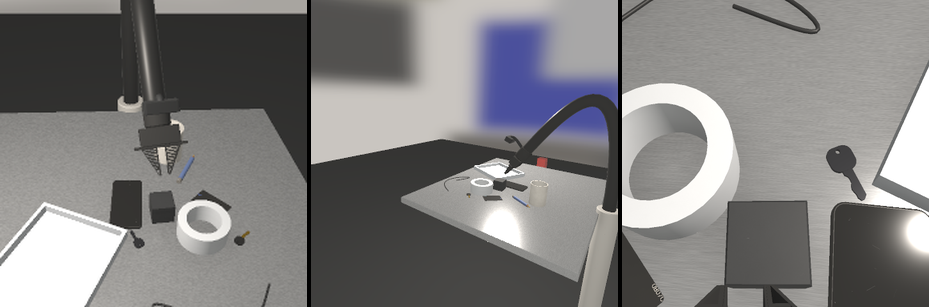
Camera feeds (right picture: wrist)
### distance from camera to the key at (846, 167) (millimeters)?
roughly 272mm

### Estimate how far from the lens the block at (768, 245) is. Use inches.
roughly 7.9in

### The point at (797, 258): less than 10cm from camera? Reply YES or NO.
NO

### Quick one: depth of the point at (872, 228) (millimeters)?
roughly 248mm

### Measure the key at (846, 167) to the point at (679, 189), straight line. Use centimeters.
roughly 13.9cm

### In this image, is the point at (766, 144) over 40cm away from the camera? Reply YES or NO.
NO

